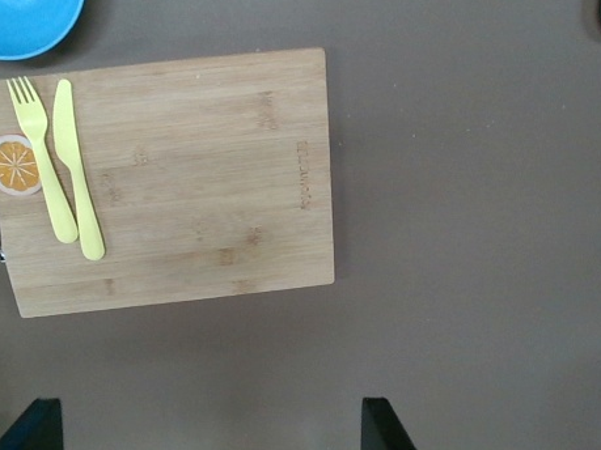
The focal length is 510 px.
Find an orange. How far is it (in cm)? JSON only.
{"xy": [9, 156], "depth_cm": 46.1}
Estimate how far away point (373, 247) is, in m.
0.532
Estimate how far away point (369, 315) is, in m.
0.558
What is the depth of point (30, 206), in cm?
47.9
